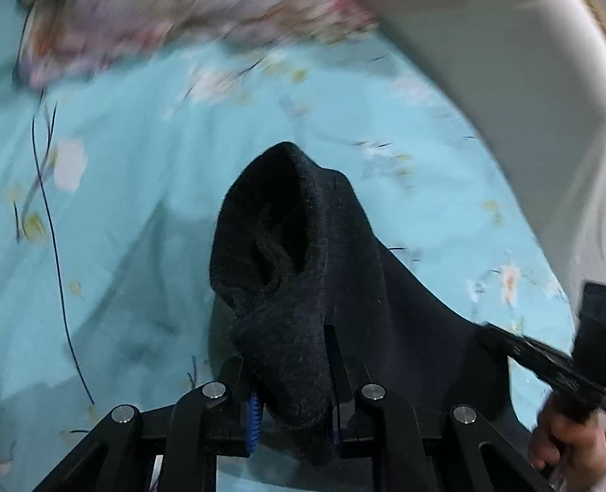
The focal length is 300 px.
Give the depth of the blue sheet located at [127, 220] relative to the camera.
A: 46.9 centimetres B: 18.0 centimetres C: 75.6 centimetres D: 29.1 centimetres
B

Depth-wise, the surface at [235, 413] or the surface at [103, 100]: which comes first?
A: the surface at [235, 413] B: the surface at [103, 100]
A

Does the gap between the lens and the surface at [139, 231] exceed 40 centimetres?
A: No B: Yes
A

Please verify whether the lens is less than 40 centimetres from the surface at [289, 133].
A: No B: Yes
B

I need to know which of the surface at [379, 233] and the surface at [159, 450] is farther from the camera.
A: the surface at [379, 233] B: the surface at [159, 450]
A

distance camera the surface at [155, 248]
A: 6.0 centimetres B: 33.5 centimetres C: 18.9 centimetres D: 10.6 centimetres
C

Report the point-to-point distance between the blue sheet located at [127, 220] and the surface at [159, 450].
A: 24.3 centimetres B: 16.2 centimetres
B

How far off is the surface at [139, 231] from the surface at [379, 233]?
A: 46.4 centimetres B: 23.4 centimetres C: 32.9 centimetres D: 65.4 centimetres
B

